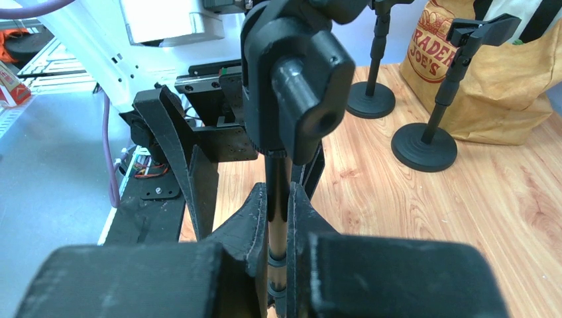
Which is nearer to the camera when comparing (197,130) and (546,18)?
(197,130)

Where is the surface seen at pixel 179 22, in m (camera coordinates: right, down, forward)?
(-0.047, -0.065, 0.136)

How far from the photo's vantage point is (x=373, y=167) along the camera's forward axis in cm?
50.1

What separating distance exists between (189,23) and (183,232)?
1.249 ft

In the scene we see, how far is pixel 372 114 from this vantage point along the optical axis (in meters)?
0.572

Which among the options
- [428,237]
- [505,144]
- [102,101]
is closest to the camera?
[428,237]

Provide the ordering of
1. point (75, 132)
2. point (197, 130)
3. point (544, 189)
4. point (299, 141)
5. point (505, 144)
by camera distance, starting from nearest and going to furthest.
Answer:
point (299, 141)
point (197, 130)
point (544, 189)
point (505, 144)
point (75, 132)

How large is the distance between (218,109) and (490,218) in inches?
17.09

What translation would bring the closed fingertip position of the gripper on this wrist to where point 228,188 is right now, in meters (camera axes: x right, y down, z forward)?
(-0.081, 0.037, 0.350)

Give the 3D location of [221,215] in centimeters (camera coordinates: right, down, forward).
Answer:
(-9.4, 9.6, 46.7)

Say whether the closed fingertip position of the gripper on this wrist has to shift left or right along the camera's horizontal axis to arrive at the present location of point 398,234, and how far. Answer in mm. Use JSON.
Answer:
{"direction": "right", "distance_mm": 184}

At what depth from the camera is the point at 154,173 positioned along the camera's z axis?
20.52 inches

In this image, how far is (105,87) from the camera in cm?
40.4

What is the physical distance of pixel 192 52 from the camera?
0.183m

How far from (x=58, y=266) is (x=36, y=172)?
0.698m

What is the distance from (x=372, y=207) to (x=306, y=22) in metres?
0.421

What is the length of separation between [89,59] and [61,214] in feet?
0.934

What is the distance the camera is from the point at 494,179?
1.515 feet

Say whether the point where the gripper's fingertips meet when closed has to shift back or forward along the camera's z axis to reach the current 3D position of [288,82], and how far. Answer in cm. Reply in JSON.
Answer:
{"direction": "back", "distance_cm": 7.9}

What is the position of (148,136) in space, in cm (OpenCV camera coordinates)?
(-20.5, -3.4, 44.9)

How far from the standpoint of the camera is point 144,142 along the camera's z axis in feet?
1.509

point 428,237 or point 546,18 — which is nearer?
point 428,237

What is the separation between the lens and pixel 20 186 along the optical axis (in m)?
0.541

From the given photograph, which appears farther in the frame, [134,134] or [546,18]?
[546,18]

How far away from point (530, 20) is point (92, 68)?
2.521ft

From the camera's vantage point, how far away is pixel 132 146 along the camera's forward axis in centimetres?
58.3

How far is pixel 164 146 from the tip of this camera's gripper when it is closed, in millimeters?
98
